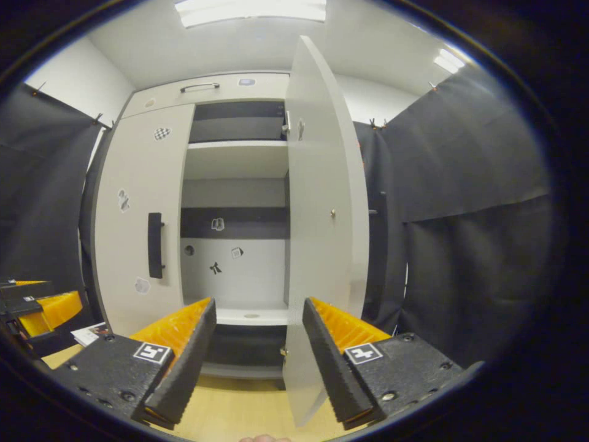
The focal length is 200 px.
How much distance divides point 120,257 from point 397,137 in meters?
0.591

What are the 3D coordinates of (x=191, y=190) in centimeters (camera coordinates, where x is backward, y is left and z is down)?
(-27.2, 15.8, -5.5)

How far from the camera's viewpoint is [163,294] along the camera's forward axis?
13.1 cm

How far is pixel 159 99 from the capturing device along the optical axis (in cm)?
14.3

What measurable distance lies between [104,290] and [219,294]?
0.176 metres

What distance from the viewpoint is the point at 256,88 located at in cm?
16.9

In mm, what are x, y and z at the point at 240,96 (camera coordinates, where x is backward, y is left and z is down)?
(-164, 50, -152)

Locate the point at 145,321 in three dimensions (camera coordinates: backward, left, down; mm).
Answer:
(-123, 138, 112)

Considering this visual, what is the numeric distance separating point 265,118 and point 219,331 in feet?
1.077

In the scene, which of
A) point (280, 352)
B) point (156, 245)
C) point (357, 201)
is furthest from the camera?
point (280, 352)

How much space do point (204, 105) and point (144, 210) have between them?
0.459 feet

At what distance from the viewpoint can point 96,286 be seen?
0.112 m

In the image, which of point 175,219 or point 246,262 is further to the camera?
point 246,262

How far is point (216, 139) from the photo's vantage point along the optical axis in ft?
0.838

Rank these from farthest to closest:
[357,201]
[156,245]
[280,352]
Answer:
[280,352]
[156,245]
[357,201]

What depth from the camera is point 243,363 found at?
21.3 cm

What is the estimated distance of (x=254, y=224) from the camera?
0.287m

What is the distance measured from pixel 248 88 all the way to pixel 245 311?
0.290 meters

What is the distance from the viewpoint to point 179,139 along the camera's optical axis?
0.479 feet

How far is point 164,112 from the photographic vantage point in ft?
0.471

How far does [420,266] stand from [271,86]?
18.31 inches

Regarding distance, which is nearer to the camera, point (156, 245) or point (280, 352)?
point (156, 245)

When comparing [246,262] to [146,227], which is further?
[246,262]
